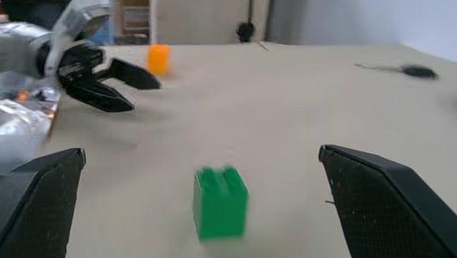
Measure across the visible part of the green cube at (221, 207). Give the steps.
True size ≈ 4.5 cm
Edge pixels: (221, 171), (221, 237)
Size in pixels = 237 − 171 = 66 px
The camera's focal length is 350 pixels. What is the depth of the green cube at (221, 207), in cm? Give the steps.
Depth = focal length × true size ÷ size in pixels = 350 × 4.5 ÷ 66 = 23.9 cm
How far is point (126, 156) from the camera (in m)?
0.332
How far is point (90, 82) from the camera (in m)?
0.398
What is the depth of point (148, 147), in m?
0.348
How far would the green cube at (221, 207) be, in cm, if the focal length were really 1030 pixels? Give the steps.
Depth = focal length × true size ÷ size in pixels = 1030 × 4.5 ÷ 66 = 70.2 cm
